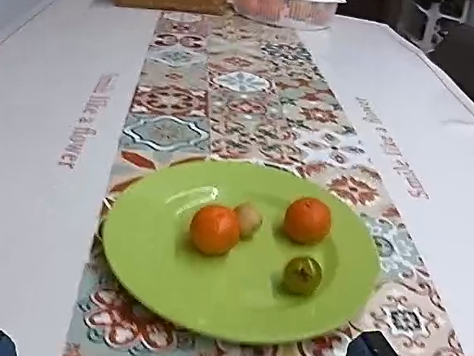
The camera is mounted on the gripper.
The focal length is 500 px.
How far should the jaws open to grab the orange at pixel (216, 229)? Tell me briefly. Something like 3.9 centimeters.
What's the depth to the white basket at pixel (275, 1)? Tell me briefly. About 101.1 centimeters.
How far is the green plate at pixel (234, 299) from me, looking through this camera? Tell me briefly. Its depth is about 35.9 centimeters.
